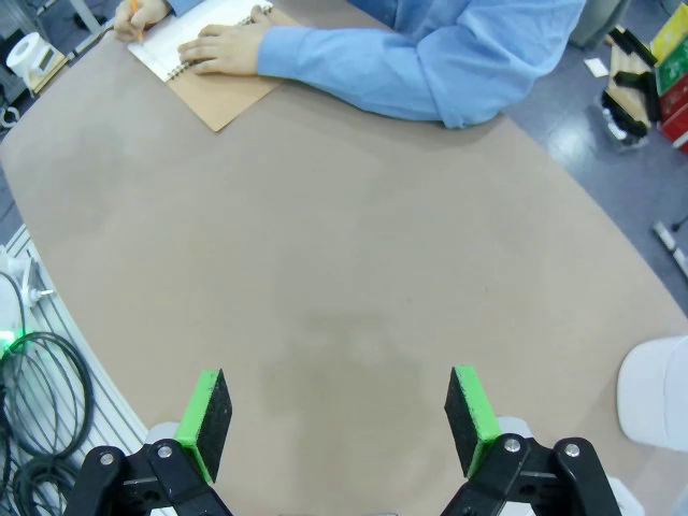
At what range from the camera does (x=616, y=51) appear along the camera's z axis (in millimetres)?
1576

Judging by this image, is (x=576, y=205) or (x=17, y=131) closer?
(x=576, y=205)

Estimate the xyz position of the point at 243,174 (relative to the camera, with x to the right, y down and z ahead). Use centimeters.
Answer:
(-12.1, -11.0, 45.1)

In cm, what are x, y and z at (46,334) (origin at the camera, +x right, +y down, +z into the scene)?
(-50.5, 11.7, 52.1)

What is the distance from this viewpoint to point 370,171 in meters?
0.450

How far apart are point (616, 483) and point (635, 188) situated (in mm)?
1625

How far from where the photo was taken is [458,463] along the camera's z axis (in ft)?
1.227

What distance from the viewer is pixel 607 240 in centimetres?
42.9

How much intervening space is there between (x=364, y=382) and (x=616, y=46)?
7.819ft

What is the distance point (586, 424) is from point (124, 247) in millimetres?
604

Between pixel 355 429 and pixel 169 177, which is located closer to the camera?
pixel 355 429

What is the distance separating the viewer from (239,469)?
37.5cm

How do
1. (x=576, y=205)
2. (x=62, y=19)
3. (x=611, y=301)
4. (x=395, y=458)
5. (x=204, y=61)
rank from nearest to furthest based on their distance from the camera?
(x=395, y=458)
(x=611, y=301)
(x=576, y=205)
(x=204, y=61)
(x=62, y=19)

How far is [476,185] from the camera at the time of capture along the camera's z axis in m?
0.445

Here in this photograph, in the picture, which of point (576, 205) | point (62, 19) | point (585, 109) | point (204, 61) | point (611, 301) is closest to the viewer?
point (611, 301)

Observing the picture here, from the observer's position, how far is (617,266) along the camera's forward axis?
0.421 m

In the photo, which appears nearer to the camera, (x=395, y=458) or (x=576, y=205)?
(x=395, y=458)

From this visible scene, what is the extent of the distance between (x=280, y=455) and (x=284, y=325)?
5.58 inches

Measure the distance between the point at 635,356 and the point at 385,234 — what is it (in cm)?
34.7

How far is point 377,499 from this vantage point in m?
0.367

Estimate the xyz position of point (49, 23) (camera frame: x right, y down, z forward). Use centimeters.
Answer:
(-187.9, -155.2, 160.7)

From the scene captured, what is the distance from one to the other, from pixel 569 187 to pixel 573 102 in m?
1.463

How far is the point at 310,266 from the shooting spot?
1.393 feet
